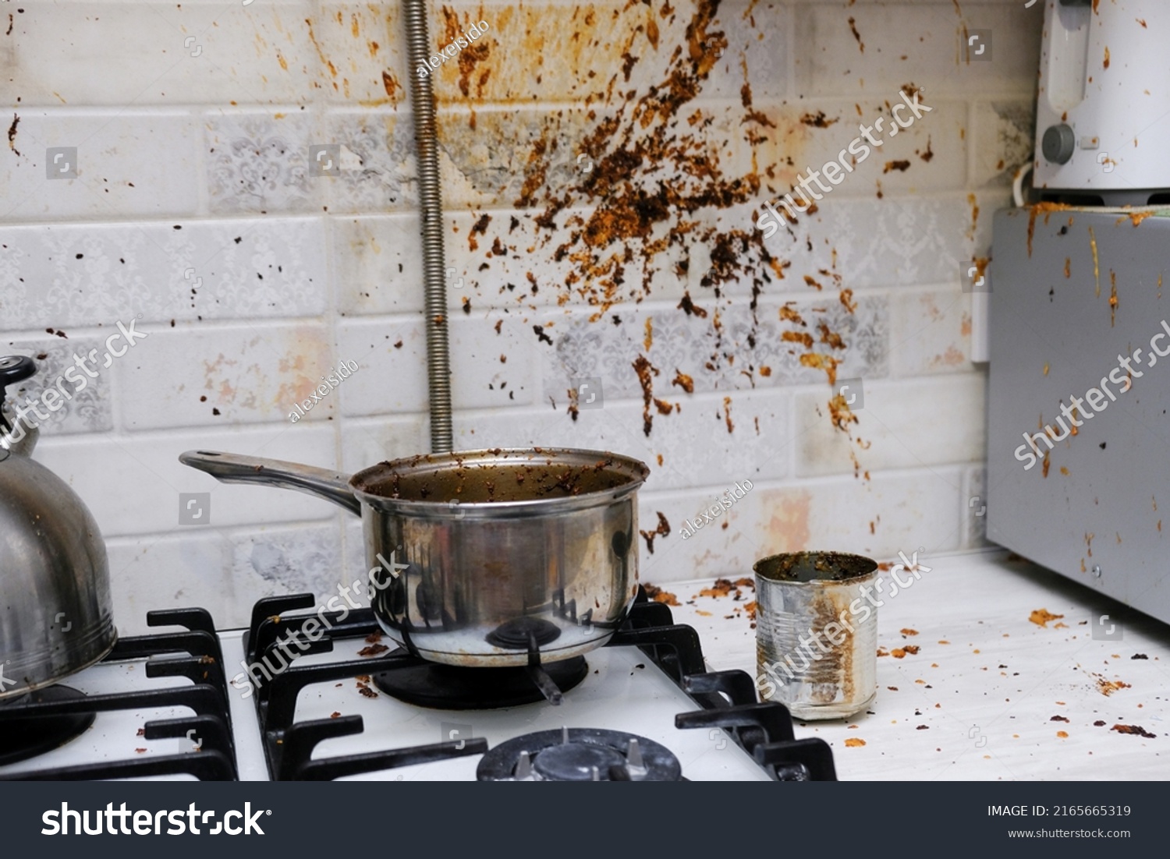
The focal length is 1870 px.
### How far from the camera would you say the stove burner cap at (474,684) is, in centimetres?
113.9

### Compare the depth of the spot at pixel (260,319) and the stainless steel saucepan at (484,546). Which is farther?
spot at pixel (260,319)

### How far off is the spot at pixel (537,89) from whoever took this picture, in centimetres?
132.0

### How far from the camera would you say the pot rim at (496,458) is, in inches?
47.3

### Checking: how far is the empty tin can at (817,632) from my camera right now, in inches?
44.0

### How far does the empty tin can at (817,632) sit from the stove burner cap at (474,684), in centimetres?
21.0

